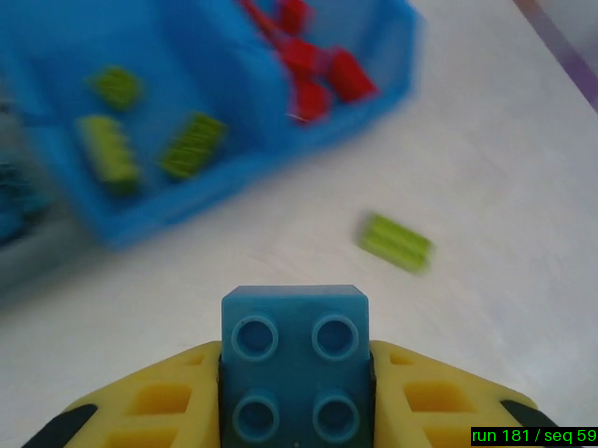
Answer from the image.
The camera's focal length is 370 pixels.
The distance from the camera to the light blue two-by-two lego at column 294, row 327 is 7 cm.
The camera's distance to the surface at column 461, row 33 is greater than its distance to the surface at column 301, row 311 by 41 cm.
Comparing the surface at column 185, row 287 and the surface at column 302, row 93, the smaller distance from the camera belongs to the surface at column 185, row 287.
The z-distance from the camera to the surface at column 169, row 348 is 29 cm.
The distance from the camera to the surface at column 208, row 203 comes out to 30 cm.
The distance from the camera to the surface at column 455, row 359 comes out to 33 cm.
